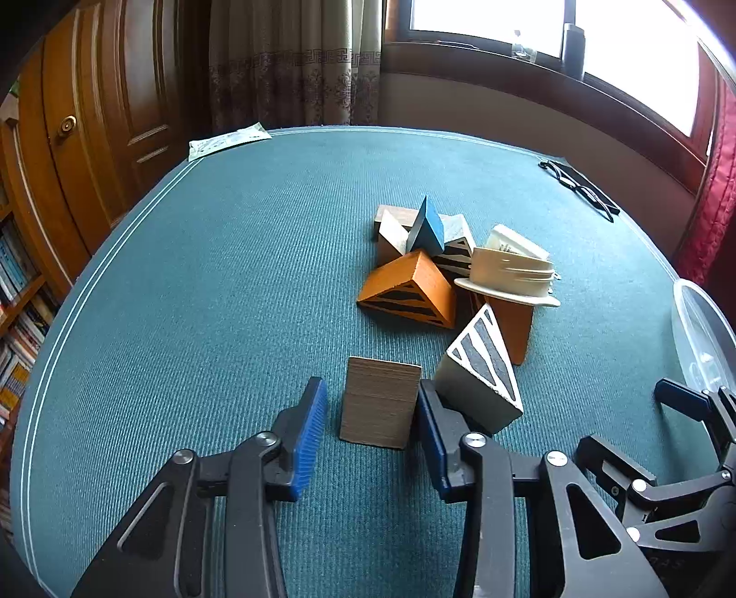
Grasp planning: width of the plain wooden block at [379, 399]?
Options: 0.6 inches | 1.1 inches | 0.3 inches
1.1 inches
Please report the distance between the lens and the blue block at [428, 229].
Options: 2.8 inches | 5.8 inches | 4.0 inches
5.8 inches
